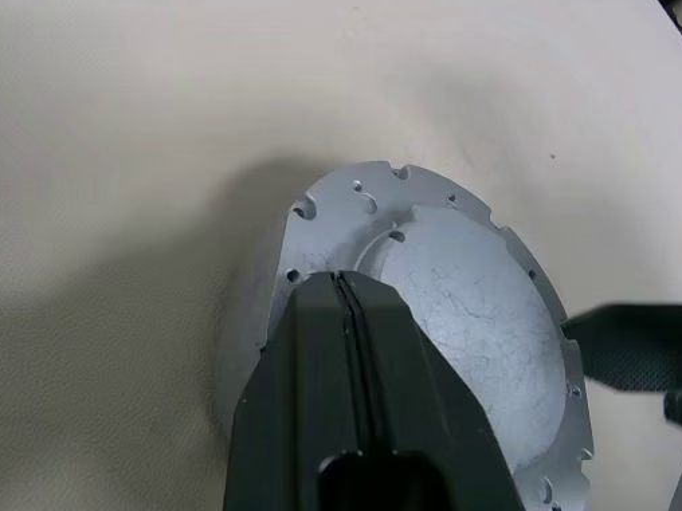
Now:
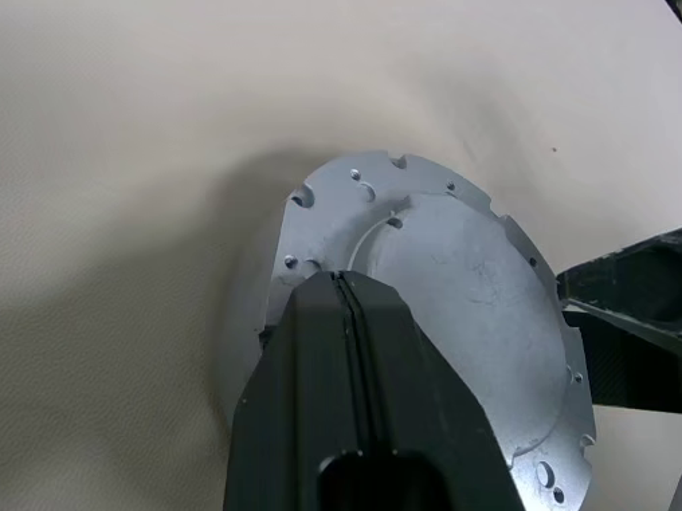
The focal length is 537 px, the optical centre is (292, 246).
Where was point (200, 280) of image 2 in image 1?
[199, 290]
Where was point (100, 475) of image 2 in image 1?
[96, 489]
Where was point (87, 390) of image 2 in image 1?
[84, 403]
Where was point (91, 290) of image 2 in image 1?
[89, 300]
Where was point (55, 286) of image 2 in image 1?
[52, 296]
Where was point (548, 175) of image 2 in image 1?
[547, 183]
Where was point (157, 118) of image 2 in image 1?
[157, 125]
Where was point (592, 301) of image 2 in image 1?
moved
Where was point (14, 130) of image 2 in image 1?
[11, 136]
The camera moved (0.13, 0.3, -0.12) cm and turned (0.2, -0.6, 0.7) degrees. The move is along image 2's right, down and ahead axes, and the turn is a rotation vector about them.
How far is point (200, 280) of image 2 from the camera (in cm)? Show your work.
Match in image 1: (199, 290)
Lens distortion: small
Without the rotation = (199, 290) rotated by (-0.2, 0.6, -0.7) degrees = (205, 293)
Shift in y = 293 - 280 = 13 px
Pixels from centre = 293 - 246 = 47 px
Depth = (focal length * move down - pixels from centre * move ahead) / shift = (537 * 0.3 - 47 * (-0.12)) / 13 = (161.1 - (-5.64)) / 13 = 166.74 / 13 = 12.8 cm
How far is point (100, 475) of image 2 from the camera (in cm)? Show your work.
Match in image 1: (96, 489)
Lens distortion: small
Without the rotation = (96, 489) rotated by (-0.2, 0.6, -0.7) degrees = (105, 493)
Shift in y = 493 - 475 = 18 px
Pixels from centre = 493 - 246 = 247 px
Depth = (focal length * move down - pixels from centre * move ahead) / shift = (537 * 0.3 - 247 * (-0.12)) / 18 = (161.1 - (-29.64)) / 18 = 190.74 / 18 = 10.6 cm
